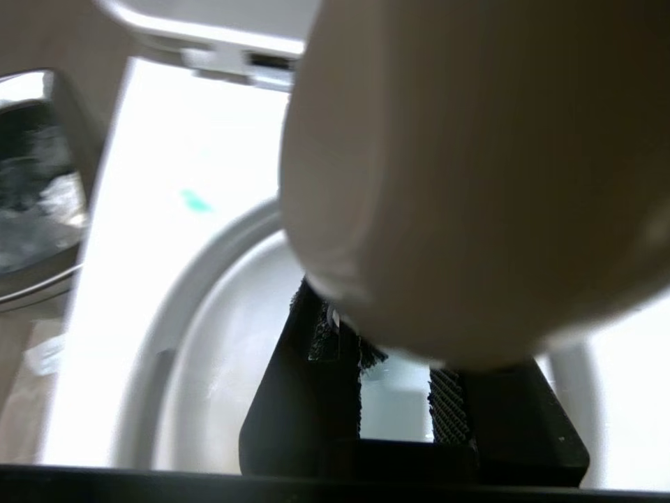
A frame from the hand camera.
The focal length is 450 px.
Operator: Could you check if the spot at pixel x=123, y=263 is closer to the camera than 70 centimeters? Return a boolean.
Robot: true
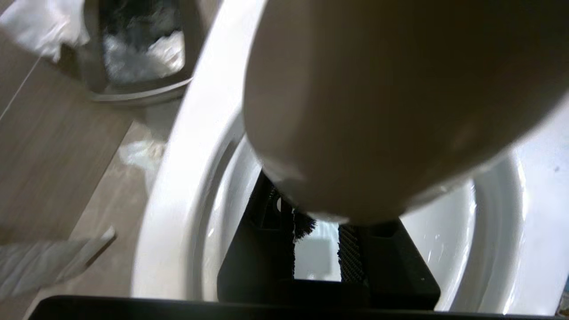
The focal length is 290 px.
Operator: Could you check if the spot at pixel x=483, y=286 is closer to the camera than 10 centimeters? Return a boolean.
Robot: false
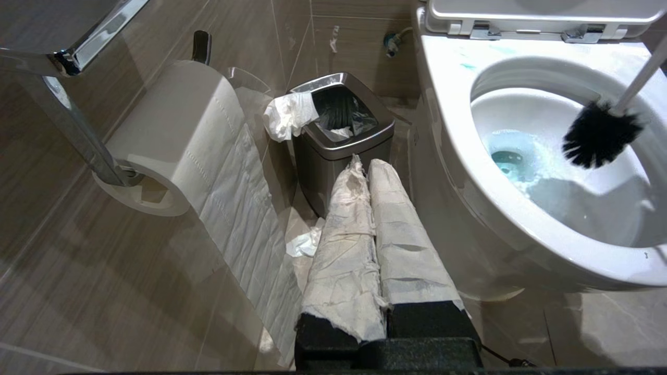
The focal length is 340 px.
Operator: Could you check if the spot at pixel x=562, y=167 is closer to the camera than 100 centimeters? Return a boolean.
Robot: true
